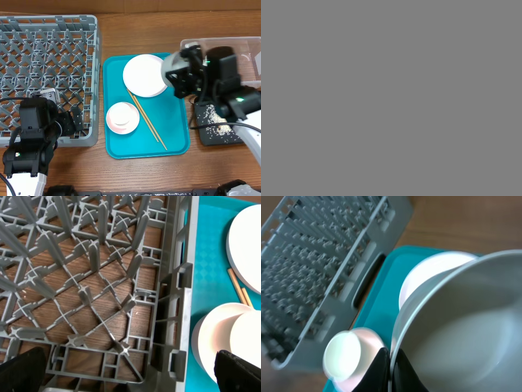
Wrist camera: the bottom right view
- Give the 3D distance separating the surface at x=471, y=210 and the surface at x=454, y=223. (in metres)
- approximately 0.045 metres
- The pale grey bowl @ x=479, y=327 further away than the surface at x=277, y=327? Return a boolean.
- false
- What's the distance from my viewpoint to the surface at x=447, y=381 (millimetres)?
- approximately 132 millimetres
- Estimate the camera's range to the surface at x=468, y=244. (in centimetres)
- approximately 37.5 centimetres
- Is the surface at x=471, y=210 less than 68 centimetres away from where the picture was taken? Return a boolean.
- true
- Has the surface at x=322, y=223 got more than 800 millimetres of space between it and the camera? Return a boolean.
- false
